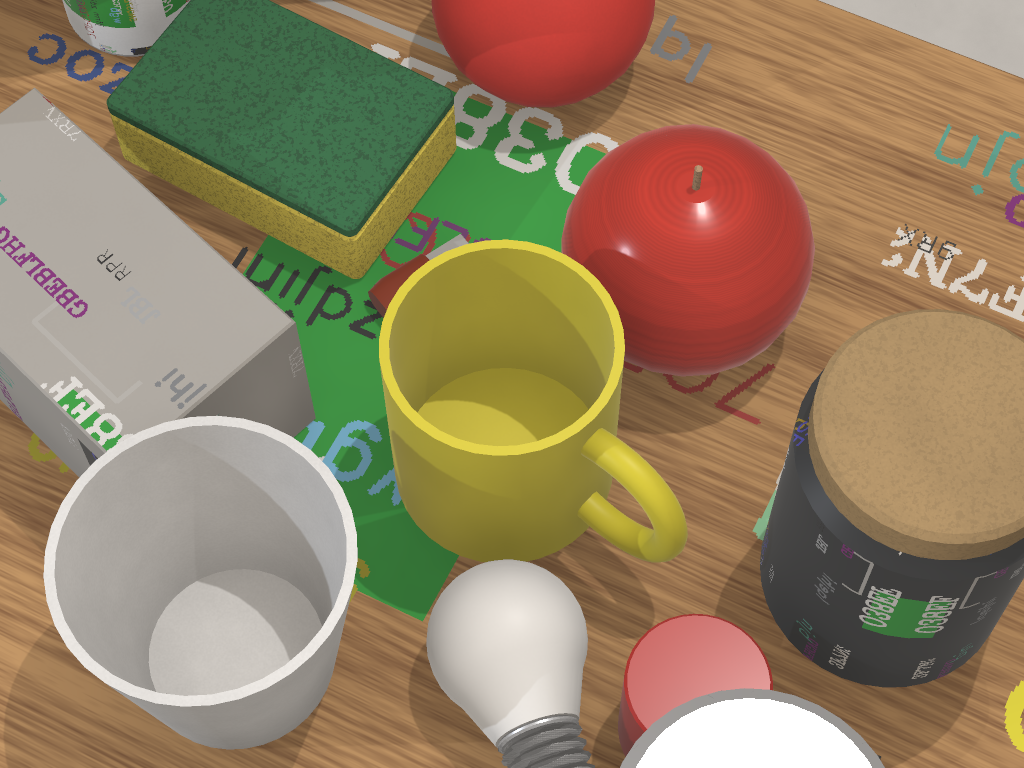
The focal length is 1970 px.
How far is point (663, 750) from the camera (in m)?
0.49
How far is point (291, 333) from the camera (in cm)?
60.2
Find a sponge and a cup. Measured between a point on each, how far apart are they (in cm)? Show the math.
Sponge: at (286, 127), depth ≈ 67.0 cm
Cup: at (206, 576), depth ≈ 62.7 cm
Offset in the image plane ≈ 15.0 cm
Depth offset = 67.0 - 62.7 = 4.3 cm
Straight-line distance = sqrt(offset in the image plane^2 + depth offset^2) = sqrt(15.0^2 + 4.3^2) = 15.6 cm
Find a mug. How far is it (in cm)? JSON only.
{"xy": [512, 383], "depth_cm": 65.9}
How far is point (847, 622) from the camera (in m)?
0.57
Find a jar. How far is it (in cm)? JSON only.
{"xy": [902, 500], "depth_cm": 51.8}
